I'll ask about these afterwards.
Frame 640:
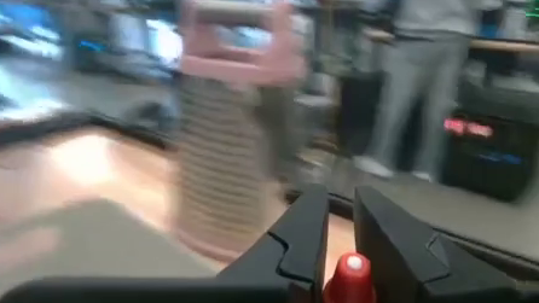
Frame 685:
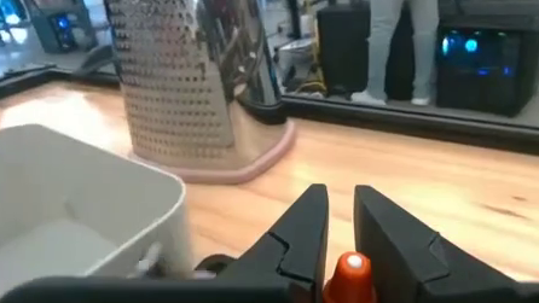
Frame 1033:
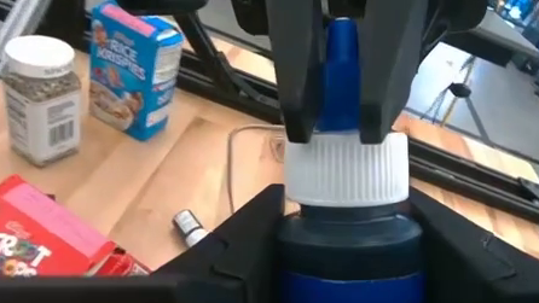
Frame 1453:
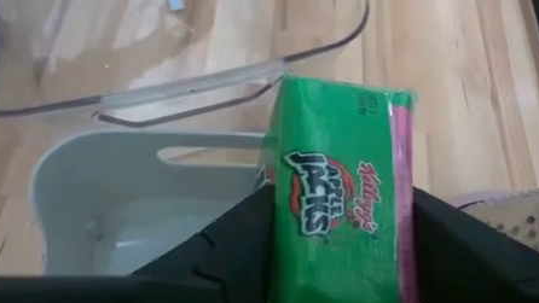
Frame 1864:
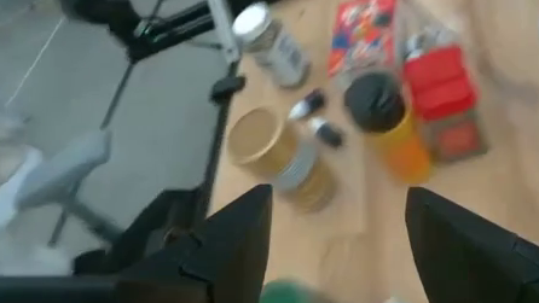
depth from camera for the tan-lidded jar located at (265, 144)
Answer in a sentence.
It's roughly 0.343 meters from the lens.
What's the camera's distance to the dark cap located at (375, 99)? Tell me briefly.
About 0.279 meters.
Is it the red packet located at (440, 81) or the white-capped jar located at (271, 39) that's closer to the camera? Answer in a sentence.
That would be the red packet.
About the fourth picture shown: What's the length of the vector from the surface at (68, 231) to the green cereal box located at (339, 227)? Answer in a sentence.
I'd say 0.140 meters.
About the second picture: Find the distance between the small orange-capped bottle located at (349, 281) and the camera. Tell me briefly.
Close to 0.078 meters.
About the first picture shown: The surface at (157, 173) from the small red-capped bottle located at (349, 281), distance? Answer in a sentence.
It's about 0.572 meters.
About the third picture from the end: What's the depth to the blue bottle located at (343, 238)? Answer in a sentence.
I'd say 0.074 meters.
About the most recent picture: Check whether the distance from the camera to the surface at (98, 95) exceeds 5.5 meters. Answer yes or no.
no
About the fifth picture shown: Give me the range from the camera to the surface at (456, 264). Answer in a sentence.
It's about 0.075 meters away.
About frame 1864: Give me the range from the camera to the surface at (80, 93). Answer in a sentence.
I'd estimate 2.843 meters.
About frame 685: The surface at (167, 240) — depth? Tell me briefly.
Around 0.170 meters.
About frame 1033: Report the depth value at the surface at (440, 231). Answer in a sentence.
The depth is 0.075 meters.
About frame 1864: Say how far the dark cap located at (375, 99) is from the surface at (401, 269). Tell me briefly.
Approximately 0.144 meters.
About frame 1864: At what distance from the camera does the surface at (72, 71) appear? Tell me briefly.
Depth: 3.174 meters.
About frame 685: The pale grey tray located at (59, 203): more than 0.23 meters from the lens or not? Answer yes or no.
yes
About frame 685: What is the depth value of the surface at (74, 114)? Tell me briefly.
Around 0.537 meters.
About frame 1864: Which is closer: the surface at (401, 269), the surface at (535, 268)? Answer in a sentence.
The surface at (535, 268) is nearer.
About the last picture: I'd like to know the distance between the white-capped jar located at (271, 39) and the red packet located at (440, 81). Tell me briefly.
Around 0.219 meters.
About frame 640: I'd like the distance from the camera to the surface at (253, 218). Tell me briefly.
0.375 meters, roughly.
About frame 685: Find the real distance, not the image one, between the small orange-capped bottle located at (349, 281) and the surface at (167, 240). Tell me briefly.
Close to 0.109 meters.
